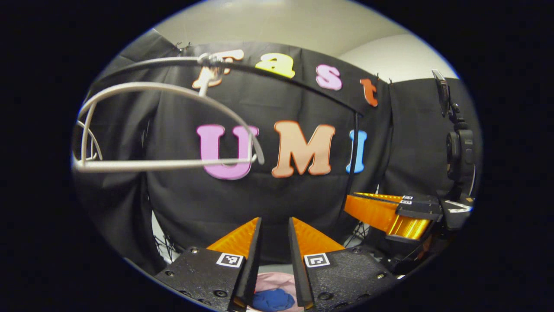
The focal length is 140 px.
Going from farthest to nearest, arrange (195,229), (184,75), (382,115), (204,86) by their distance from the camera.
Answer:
(382,115), (195,229), (184,75), (204,86)

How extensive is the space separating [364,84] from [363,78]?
2.89 inches

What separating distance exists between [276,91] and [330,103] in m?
0.294

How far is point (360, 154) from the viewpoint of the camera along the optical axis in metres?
0.717

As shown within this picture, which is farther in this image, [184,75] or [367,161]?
[367,161]

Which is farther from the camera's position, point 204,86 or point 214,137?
point 214,137

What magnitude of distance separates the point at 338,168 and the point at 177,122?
2.939ft

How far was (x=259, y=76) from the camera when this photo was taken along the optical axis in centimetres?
58.8

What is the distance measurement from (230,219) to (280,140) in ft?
1.745

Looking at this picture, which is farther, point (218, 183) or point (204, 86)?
point (218, 183)

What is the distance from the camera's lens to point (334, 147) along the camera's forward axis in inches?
26.91

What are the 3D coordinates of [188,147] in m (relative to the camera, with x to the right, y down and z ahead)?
(-0.430, -0.059, 0.567)

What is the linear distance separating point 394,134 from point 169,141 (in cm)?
136.2

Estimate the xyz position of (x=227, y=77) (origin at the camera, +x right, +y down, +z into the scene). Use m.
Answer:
(-0.250, -0.463, 0.558)

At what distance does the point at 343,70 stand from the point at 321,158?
70.7 cm

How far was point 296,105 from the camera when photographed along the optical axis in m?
0.620

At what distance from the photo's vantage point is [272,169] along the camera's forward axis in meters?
0.640

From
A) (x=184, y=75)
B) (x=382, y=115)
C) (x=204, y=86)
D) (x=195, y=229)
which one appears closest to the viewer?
(x=204, y=86)

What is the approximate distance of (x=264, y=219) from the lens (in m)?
0.672

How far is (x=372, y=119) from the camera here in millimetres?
744

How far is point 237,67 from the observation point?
155 mm

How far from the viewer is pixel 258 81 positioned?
58.9 centimetres

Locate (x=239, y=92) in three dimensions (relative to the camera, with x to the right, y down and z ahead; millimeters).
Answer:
(-184, -358, 582)
